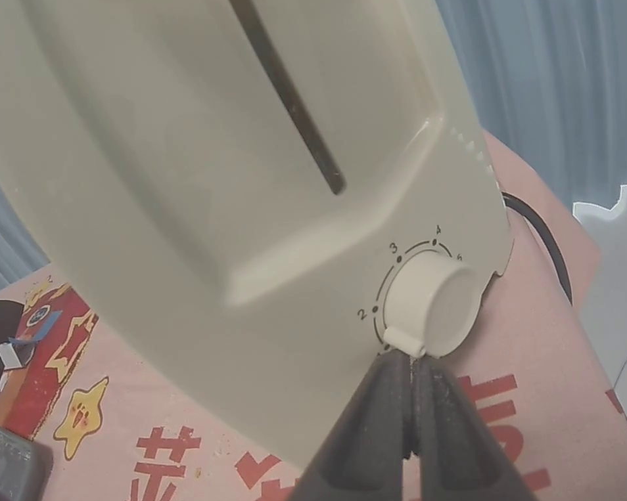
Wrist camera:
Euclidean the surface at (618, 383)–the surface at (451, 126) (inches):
36.4
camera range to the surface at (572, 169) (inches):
33.9
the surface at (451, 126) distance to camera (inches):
3.7
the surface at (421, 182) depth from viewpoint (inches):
3.7
